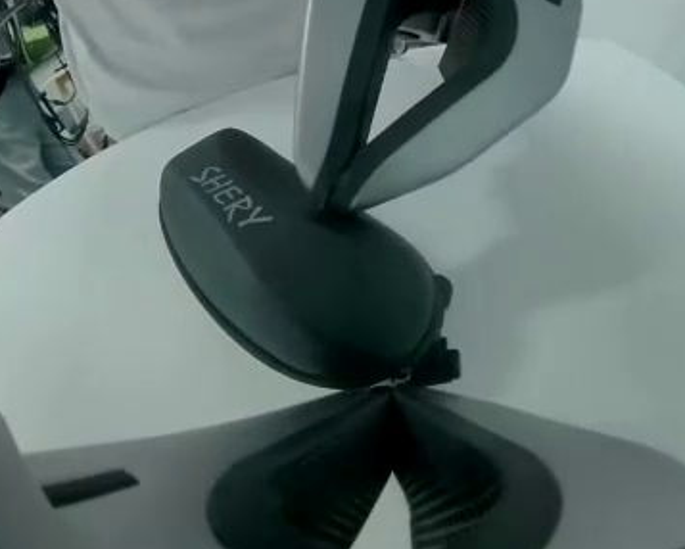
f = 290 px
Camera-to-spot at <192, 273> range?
10.6 centimetres.
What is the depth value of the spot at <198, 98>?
28.1 centimetres.
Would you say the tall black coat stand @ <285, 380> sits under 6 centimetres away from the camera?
Not in frame.
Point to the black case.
<292, 279>
